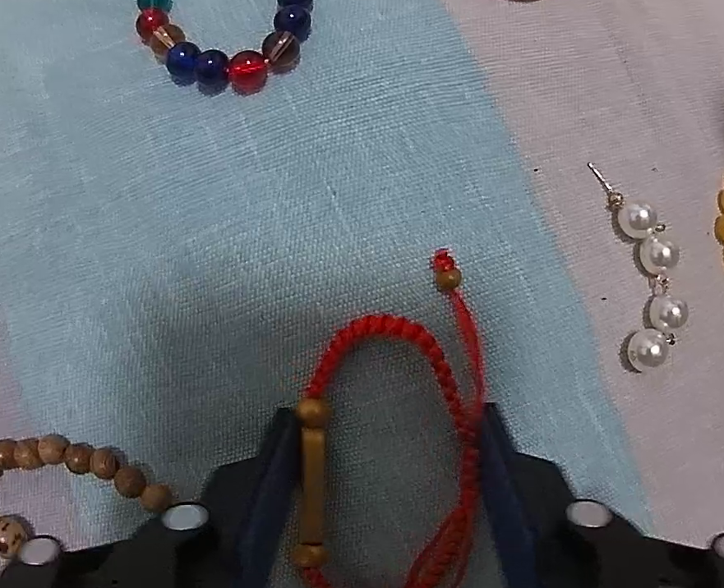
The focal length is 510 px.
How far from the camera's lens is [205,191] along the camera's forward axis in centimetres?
10.6

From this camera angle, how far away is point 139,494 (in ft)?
0.32

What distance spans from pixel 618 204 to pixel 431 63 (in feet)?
0.19

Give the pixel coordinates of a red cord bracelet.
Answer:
(389, 470)

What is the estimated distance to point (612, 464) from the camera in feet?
0.34

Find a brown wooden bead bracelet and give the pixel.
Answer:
[60, 470]

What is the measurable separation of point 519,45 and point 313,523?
0.407 ft

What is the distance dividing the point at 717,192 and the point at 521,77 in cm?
6.6

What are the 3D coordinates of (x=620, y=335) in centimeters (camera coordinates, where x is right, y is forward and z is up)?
(6.0, 10.7, -1.0)

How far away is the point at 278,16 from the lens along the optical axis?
0.11m

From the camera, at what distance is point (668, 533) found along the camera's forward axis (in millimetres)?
101

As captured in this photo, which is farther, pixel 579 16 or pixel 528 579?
pixel 579 16

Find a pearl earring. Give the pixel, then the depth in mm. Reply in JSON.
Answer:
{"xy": [660, 252], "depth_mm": 111}

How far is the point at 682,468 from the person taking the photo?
103mm

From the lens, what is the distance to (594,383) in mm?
105

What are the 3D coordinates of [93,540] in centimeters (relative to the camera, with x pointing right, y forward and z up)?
(-6.2, 9.3, -5.6)

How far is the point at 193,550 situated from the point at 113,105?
10.1 centimetres

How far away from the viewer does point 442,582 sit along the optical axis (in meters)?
0.10

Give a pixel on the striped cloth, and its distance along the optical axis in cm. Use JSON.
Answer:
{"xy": [102, 174], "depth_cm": 10.6}

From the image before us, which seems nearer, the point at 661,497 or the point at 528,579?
the point at 528,579
